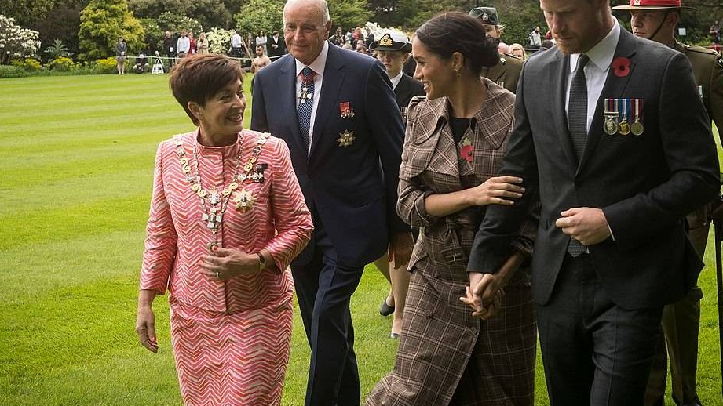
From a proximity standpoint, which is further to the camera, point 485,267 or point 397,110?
point 397,110

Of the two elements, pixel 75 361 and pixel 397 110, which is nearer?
pixel 397 110

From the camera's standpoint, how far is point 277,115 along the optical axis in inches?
212

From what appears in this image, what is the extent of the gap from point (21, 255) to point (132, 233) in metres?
1.36

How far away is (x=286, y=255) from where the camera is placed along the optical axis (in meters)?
4.08

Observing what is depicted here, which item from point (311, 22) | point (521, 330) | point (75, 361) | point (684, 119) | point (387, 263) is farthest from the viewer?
point (387, 263)

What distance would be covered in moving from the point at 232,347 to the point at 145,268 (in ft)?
1.76

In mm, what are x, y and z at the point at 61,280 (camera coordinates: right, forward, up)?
(-2773, 8856, -722)

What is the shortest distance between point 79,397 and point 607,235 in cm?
396

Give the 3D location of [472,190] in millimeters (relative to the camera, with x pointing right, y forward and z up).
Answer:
(462, 3932, 54)

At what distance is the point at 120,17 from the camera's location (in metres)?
49.7

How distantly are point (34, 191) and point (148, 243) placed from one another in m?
9.99

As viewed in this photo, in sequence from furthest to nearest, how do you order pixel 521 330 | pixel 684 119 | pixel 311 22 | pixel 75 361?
pixel 75 361 → pixel 311 22 → pixel 521 330 → pixel 684 119

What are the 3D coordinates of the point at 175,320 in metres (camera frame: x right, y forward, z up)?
(-0.82, 4.20, -0.52)

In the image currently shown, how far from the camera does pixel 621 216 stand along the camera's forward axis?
3.27 m

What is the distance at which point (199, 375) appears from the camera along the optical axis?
13.5 feet

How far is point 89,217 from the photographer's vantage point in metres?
11.7

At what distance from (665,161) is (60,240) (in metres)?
8.47

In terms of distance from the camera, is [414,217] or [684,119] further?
[414,217]

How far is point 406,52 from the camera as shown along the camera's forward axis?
29.2ft

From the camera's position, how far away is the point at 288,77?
540 cm

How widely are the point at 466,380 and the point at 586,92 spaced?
1.42m

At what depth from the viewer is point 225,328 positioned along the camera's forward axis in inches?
160
